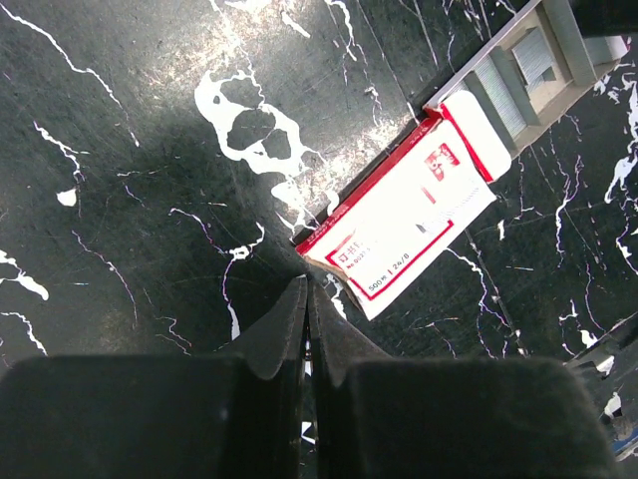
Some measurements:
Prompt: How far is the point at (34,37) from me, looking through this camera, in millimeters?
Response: 110 mm.

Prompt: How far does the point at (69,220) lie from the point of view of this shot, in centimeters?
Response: 12.6 cm.

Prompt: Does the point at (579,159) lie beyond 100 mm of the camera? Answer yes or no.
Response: Yes.

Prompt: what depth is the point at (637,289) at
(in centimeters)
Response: 19.4 cm.

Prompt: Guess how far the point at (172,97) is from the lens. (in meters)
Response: 0.122 m.

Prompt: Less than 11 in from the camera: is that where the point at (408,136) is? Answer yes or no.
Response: Yes.

